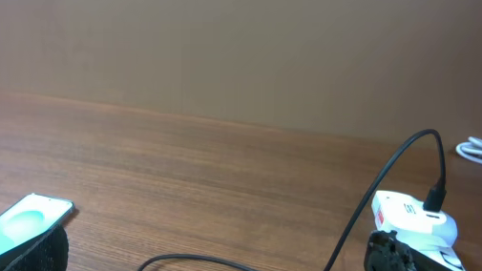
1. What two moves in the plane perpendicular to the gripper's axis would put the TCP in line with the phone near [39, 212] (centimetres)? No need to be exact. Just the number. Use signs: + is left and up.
(21, -16)
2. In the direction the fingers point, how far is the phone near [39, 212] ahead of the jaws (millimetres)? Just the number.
210
